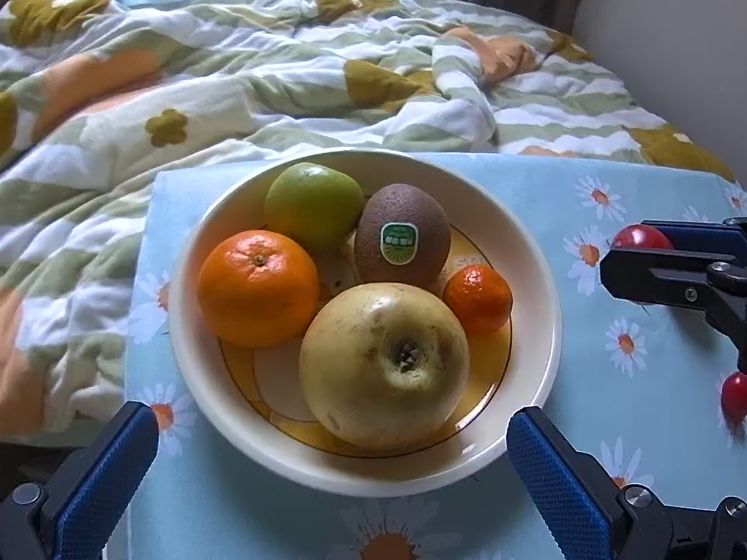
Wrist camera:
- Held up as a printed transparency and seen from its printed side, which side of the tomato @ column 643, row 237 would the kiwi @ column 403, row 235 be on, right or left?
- Left
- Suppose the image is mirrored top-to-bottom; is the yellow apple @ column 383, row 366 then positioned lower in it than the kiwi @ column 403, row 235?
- No
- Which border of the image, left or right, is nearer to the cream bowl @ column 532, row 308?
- Right
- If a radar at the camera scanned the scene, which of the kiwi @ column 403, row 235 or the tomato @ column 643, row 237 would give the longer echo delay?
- The kiwi
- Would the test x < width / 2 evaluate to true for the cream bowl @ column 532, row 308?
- No
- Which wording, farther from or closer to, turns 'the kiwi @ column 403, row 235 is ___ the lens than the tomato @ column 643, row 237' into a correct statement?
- Farther from
